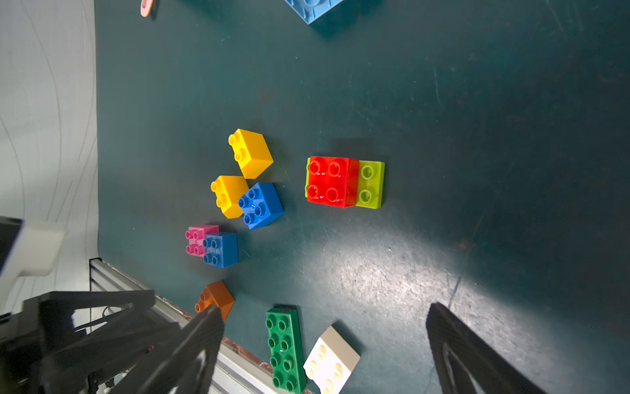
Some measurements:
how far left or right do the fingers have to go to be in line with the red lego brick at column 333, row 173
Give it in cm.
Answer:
Around 1.0 cm to the right.
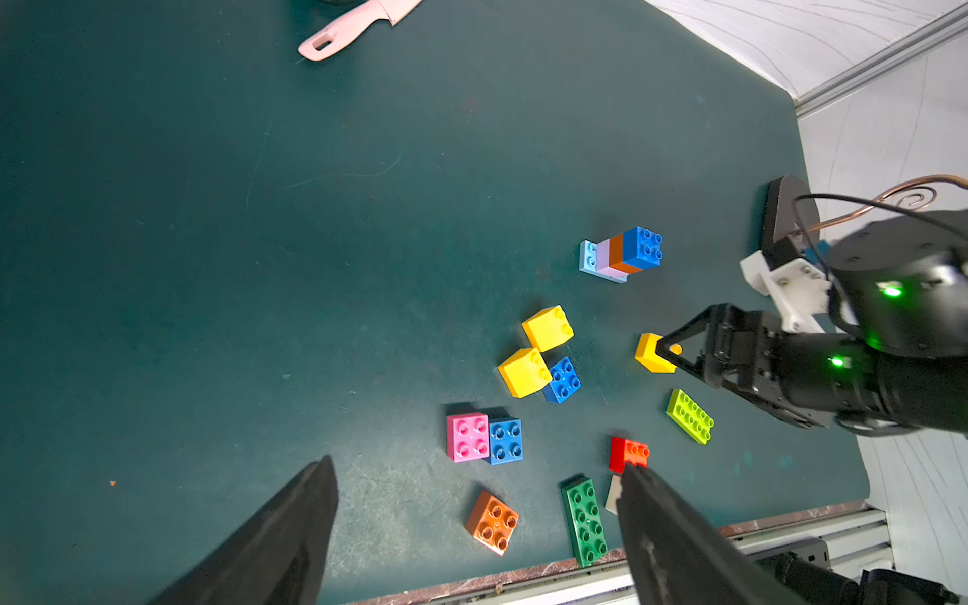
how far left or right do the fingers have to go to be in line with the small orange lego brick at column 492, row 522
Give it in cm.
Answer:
Around 1.1 cm to the right.
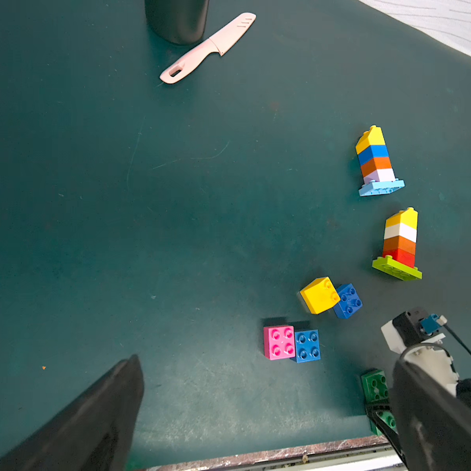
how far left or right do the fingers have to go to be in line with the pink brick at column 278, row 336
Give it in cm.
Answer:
Around 1.2 cm to the right.
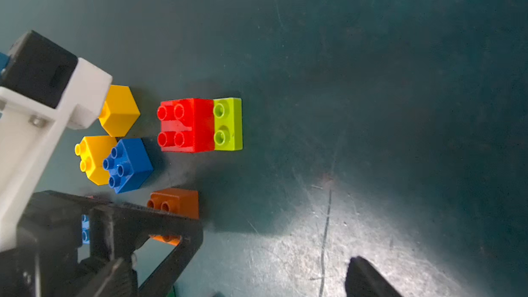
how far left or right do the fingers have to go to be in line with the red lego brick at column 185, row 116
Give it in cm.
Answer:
Around 2.9 cm to the left.
